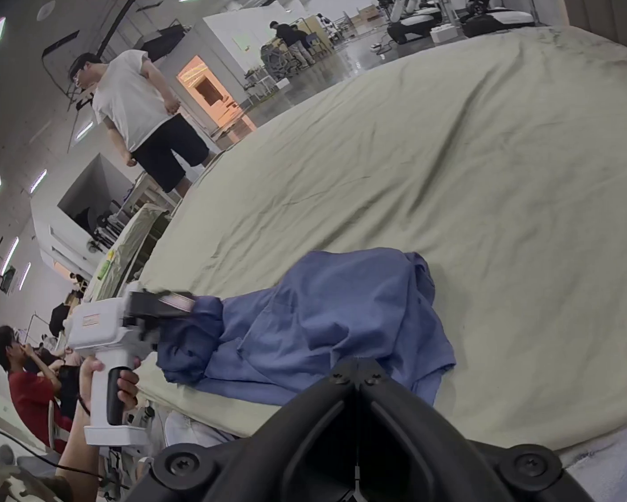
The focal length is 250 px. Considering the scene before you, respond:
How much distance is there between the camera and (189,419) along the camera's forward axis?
36.5cm

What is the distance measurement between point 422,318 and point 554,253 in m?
0.145

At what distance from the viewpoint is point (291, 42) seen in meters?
5.232

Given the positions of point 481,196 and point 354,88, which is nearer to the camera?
point 481,196

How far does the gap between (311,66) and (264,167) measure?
631.2cm

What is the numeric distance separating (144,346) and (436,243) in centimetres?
40.0

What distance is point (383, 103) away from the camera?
547 mm

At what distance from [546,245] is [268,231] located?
421 millimetres

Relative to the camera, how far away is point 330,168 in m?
0.473

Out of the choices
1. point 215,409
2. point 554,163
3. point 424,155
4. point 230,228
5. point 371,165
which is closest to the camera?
point 554,163

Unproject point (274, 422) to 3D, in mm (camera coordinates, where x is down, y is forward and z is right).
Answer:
(53, 68, -14)

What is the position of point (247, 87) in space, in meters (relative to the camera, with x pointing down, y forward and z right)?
(-4.433, 5.933, -1.959)

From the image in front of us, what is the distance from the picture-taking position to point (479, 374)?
15.2 cm

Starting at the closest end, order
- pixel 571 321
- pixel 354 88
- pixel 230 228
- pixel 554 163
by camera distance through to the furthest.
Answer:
pixel 571 321 → pixel 554 163 → pixel 230 228 → pixel 354 88

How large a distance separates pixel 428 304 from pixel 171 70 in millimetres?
9033

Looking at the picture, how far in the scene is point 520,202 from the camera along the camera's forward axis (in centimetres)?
20.8

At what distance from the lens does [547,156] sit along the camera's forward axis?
0.211 m

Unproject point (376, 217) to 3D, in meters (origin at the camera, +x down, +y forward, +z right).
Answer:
(-0.044, 0.320, 0.081)

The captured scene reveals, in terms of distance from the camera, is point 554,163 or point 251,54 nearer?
point 554,163

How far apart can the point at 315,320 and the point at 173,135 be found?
5.753ft

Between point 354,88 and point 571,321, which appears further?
point 354,88

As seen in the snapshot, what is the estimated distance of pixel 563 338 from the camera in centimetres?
12.1

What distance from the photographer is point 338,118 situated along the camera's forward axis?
24.83 inches
